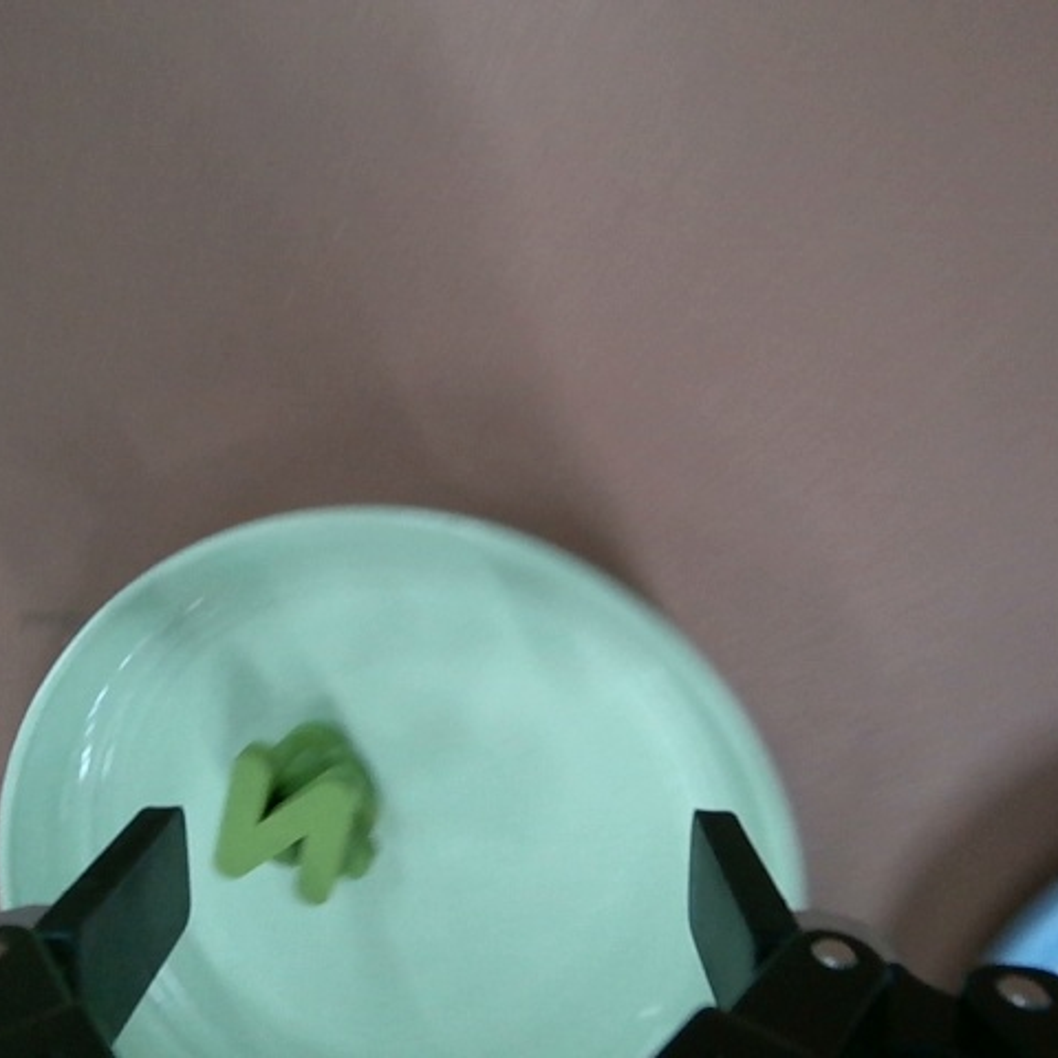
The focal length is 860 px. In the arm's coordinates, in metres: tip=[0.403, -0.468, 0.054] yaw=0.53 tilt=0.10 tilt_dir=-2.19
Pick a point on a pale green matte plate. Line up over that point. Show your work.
Pale green matte plate: pixel (545, 737)
Spot straight below the gripper: (472, 750)
Gap right in the image: about 0.018 m
Gap up in the image: about 0.003 m
Image right, in the arm's axes = (cos(yaw), sin(yaw)) = (cos(0.53), sin(0.53)) = (0.863, 0.506)
Image up, in the arm's axes = (-sin(yaw), cos(yaw)) = (-0.506, 0.863)
Move = gap right * image right + gap up * image up = 0.018 * (0.863, 0.506) + 0.003 * (-0.506, 0.863) = (0.014, 0.012) m
Target = tip + move = (0.403, -0.468) + (0.014, 0.012) = (0.417, -0.456) m
Distance to move = sqrt(0.014^2 + 0.012^2) = 0.018 m
Lined up already (within 0.02 m)? 0.018 < 0.02, so yes
